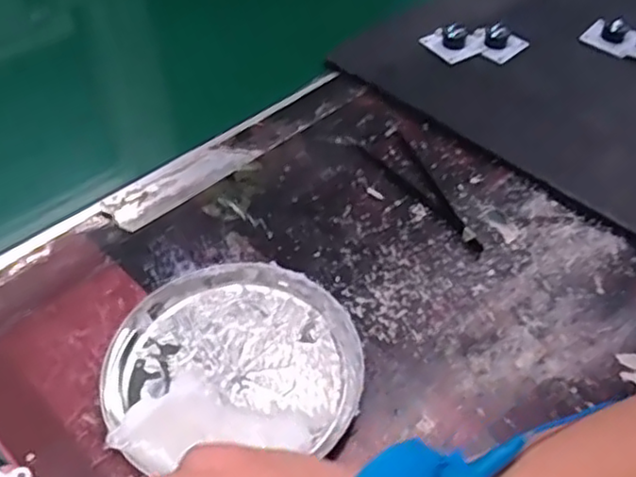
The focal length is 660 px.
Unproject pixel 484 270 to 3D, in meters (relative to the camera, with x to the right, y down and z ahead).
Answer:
(0.102, 0.019, 0.403)

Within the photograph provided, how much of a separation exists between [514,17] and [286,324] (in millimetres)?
408

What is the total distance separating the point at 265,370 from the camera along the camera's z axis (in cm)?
35.4

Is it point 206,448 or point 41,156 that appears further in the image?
point 41,156

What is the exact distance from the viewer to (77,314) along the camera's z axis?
374mm

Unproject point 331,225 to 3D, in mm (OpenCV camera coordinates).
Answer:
(9, -8, 424)

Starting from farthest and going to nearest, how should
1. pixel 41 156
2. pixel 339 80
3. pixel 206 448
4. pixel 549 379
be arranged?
1. pixel 41 156
2. pixel 339 80
3. pixel 549 379
4. pixel 206 448

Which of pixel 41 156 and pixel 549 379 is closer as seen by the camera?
pixel 549 379

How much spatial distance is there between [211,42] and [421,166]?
625 millimetres

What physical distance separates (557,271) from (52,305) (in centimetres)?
29.6

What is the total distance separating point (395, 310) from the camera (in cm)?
38.1

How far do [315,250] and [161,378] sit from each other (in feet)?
0.39

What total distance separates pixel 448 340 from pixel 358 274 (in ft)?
0.22

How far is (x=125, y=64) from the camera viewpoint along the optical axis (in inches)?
37.27

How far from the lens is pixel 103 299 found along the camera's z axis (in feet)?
1.25

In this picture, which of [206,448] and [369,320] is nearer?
[206,448]

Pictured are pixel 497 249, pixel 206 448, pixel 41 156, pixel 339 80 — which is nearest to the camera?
pixel 206 448

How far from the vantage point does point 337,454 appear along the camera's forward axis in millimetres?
323

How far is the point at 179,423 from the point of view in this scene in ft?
1.01

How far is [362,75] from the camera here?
526 millimetres

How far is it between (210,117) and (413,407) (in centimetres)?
79.7

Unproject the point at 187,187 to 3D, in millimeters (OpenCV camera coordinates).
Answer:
(-87, -35, 446)

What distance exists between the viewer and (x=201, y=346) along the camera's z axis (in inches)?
14.32
